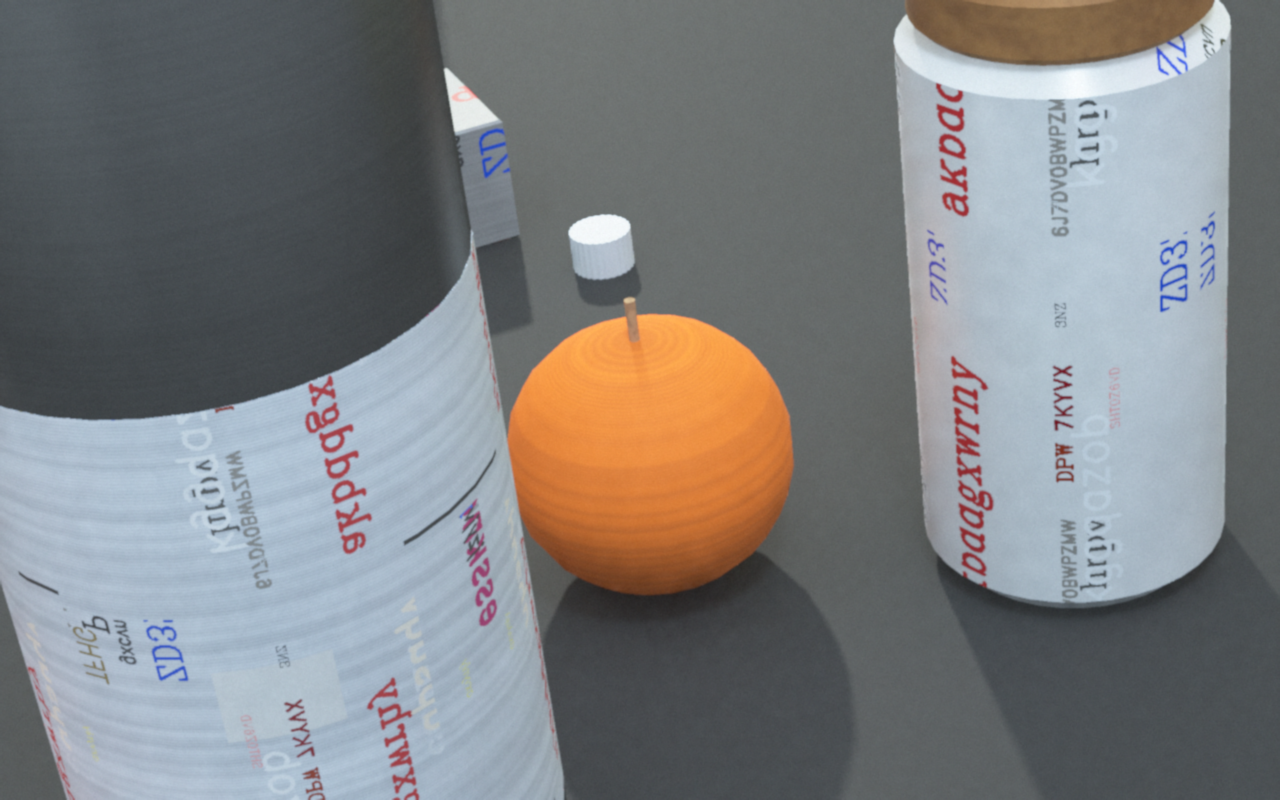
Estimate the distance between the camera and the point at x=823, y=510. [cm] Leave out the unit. 59.3
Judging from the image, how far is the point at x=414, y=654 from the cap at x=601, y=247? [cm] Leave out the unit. 32.0
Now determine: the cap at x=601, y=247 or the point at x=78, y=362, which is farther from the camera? cap at x=601, y=247
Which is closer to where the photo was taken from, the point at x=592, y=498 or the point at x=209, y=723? point at x=209, y=723
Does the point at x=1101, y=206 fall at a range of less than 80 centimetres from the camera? yes
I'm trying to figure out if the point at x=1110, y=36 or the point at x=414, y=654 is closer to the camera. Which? point at x=414, y=654
